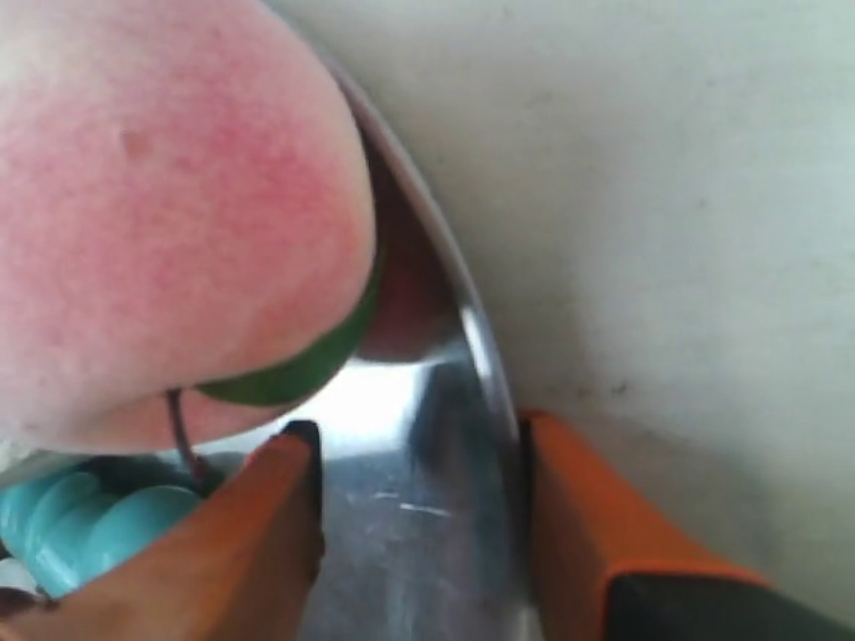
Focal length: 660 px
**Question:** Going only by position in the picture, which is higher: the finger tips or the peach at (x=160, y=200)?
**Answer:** the peach at (x=160, y=200)

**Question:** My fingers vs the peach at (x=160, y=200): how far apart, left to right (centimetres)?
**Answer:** 3.1 to the left

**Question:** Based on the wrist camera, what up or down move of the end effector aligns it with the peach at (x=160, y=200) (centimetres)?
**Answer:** 5.5 up

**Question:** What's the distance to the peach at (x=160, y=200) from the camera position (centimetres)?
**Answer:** 7.7

